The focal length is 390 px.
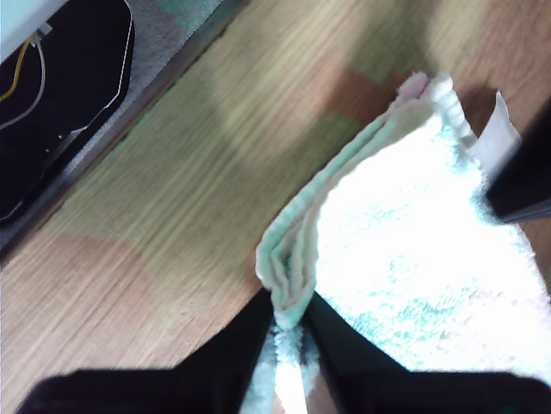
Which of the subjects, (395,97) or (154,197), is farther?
(395,97)

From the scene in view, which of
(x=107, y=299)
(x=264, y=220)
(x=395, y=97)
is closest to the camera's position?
(x=107, y=299)

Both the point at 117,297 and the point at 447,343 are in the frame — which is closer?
the point at 117,297

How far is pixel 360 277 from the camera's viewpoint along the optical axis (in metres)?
0.143

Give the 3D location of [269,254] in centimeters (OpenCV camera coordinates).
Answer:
(-0.4, 1.5, 12.8)

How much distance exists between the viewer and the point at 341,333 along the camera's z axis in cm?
9.2

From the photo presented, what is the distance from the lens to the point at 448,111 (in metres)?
0.147

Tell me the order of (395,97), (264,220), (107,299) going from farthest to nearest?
(395,97)
(264,220)
(107,299)

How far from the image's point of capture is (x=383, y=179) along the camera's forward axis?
14.4cm

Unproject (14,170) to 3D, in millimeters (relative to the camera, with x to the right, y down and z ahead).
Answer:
(-419, -61, 614)

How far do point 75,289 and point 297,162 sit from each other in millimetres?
78

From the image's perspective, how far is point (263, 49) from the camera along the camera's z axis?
124 mm

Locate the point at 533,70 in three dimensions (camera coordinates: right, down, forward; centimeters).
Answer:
(12.9, -7.1, 20.0)

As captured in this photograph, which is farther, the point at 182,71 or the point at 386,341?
the point at 386,341

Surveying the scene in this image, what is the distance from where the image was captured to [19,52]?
59.8 cm

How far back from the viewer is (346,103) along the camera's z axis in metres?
0.143

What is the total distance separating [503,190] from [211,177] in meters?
0.089

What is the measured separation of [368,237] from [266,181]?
1.72 inches

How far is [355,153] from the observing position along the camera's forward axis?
0.477ft

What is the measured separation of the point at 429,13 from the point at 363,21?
0.116 feet

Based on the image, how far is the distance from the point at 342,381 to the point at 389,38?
12.9cm

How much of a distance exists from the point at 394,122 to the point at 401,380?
109mm

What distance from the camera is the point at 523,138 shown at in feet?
0.391
